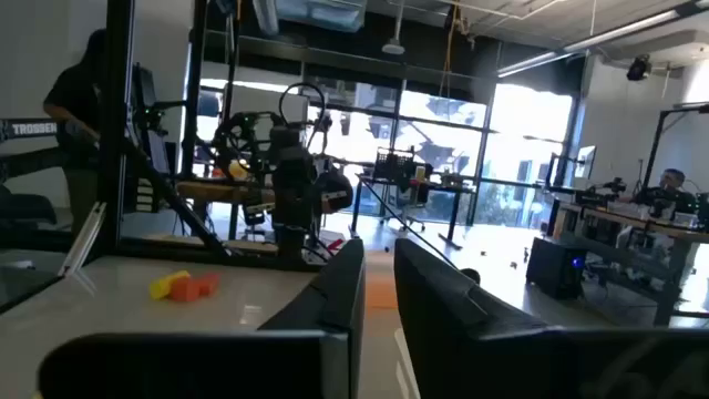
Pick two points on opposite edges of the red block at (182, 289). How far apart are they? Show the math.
Actual size: about 4.0 cm
Opposite edges: (171, 289), (198, 289)
Size in pixels = 198 - 171 = 27 px
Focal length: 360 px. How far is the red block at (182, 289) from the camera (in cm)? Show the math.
Depth = focal length * actual size / size in pixels = 360 * 4.0 / 27 = 53.3 cm
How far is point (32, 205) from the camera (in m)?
2.090
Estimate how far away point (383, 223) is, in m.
4.852
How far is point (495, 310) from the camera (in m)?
0.065
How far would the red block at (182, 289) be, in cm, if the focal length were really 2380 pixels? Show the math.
Depth = focal length * actual size / size in pixels = 2380 * 4.0 / 27 = 352.6 cm
